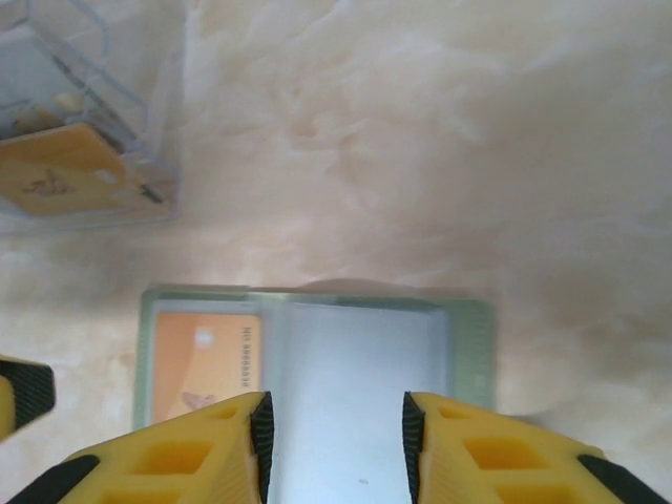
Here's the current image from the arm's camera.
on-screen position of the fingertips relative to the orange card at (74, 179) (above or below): below
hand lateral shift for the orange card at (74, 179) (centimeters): left 12.1
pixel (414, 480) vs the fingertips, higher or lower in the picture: lower
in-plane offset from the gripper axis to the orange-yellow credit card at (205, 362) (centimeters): left 5.8, then down 5.0
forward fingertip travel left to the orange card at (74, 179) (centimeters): 11.7
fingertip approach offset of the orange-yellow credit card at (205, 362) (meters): 0.076
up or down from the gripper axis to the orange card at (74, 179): up
